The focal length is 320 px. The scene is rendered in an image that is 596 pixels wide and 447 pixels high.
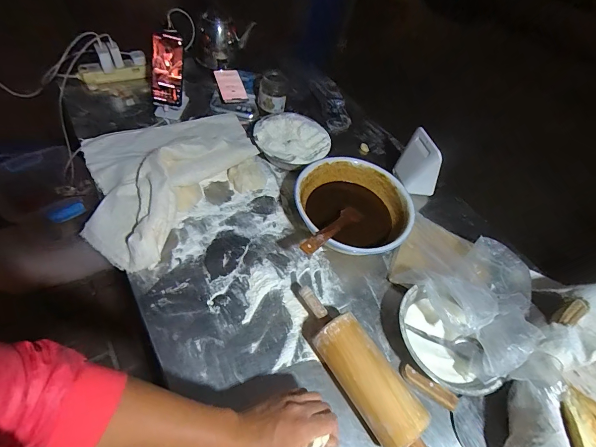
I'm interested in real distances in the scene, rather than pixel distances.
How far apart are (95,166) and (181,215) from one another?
0.23 meters

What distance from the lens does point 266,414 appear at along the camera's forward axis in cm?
38.1

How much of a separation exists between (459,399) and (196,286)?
484 millimetres

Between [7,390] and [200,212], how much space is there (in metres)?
0.46

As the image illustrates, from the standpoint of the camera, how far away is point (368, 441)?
471 mm

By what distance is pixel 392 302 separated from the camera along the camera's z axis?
0.61m

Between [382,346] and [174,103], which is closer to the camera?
[382,346]

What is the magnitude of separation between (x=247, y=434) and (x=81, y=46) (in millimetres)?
932

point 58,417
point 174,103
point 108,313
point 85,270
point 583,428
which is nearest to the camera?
point 58,417

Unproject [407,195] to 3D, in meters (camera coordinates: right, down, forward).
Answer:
(0.234, -0.060, 0.679)

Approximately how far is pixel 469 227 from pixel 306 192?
16.30 inches

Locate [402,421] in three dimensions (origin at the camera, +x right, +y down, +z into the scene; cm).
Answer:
(14.1, 26.9, 43.0)

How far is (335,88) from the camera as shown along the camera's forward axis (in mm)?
928

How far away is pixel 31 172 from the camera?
102.7 centimetres

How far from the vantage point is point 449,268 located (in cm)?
66.6

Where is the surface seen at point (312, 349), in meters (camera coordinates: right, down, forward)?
(0.026, 0.217, 0.543)

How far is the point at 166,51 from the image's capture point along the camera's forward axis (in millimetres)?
723

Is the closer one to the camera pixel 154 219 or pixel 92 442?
pixel 92 442

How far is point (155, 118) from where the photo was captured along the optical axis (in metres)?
0.81

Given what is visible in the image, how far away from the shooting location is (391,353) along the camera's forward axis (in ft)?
1.83

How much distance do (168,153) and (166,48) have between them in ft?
0.90

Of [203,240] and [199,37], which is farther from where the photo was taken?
[199,37]

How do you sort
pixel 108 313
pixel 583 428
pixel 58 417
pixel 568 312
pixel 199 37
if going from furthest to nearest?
pixel 108 313 > pixel 199 37 > pixel 568 312 > pixel 583 428 > pixel 58 417
